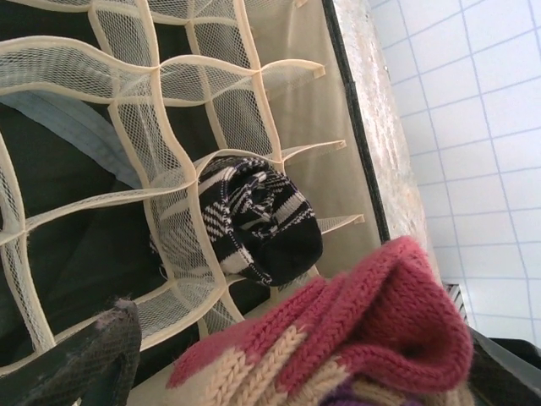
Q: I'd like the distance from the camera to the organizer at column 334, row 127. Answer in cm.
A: 28.2 centimetres
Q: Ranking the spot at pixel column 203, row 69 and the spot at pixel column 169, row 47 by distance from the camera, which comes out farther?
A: the spot at pixel column 169, row 47
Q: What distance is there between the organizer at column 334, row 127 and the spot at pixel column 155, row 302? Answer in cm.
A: 19.5 centimetres
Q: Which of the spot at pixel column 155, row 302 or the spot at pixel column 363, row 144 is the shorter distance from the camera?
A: the spot at pixel column 155, row 302
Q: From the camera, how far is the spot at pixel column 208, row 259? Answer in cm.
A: 18.8 centimetres
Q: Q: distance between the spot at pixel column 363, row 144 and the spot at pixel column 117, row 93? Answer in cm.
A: 18.8 centimetres
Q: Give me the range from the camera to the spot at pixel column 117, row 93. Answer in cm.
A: 19.9 centimetres
